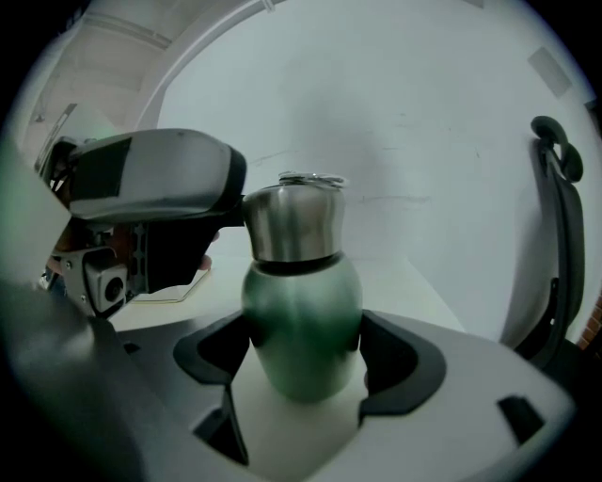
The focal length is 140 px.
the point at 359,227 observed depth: 32 centimeters.
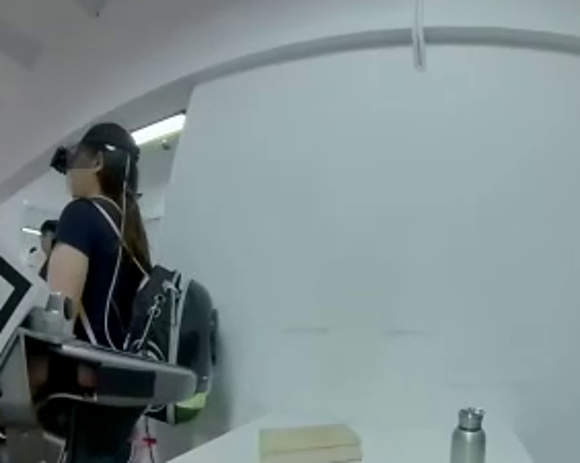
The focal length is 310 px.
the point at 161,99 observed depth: 177 centimeters.
